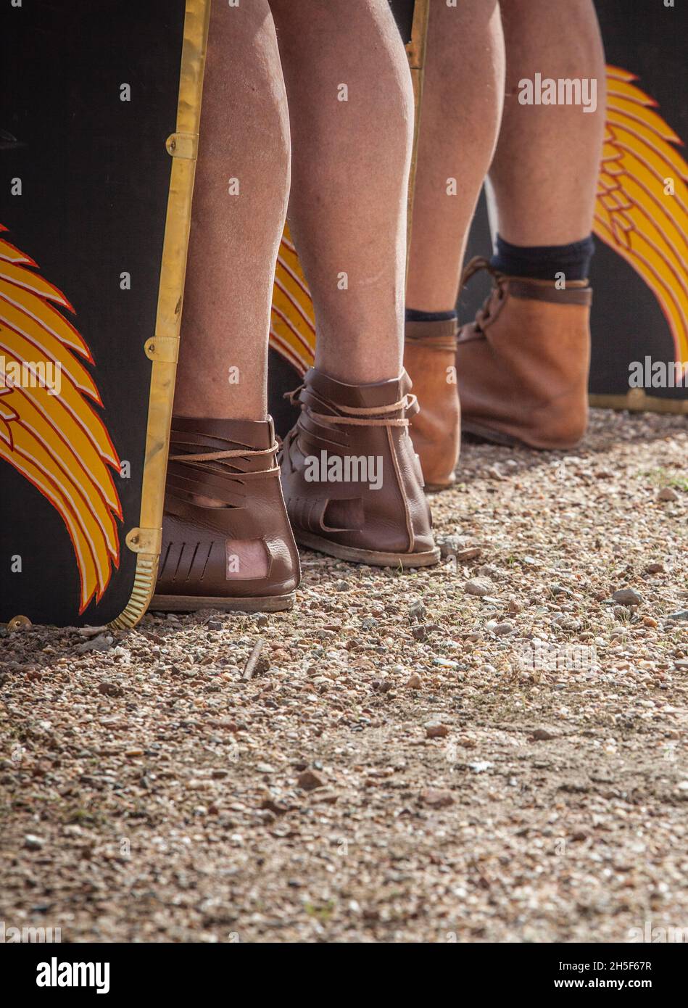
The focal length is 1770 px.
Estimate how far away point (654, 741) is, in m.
1.138
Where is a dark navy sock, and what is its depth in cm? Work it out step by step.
Location: (544, 260)
Edges: (489, 260), (589, 260)
Apparent span = 589 - 489 = 100 px
True span ≈ 10.5 cm
Distance from the camera = focal length * true span / apparent span = 1770 * 10.5 / 100 = 185.8 cm
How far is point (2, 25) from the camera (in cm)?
120.6
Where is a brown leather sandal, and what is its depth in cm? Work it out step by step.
Location: (357, 473)
Edges: (321, 372), (384, 566)
Apparent span = sqrt((384 - 321)^2 + (566 - 372)^2) = 204 px
True span ≈ 16.7 cm
Distance from the camera = focal length * true span / apparent span = 1770 * 16.7 / 204 = 144.9 cm
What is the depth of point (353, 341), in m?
1.438
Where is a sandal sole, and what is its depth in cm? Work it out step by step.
Location: (367, 553)
Edges: (296, 540), (438, 563)
Apparent span = sqrt((438 - 296)^2 + (563 - 540)^2) = 144 px
True span ≈ 11.8 cm
Distance from the camera = focal length * true span / apparent span = 1770 * 11.8 / 144 = 145.0 cm
